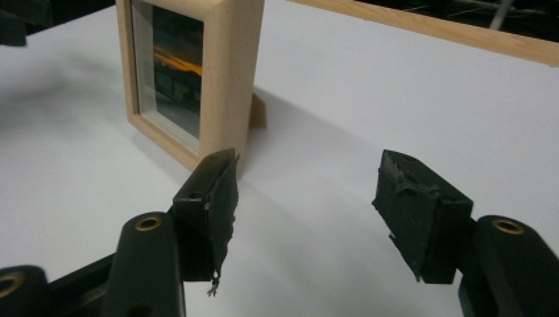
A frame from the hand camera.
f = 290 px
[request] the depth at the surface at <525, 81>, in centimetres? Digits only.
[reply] 26.3
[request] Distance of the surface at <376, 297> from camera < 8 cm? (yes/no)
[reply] No
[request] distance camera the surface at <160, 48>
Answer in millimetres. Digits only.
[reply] 202
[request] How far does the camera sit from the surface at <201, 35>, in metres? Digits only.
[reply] 0.170
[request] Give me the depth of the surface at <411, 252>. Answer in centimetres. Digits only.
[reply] 7.9
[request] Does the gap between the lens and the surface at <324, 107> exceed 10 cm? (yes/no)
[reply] Yes
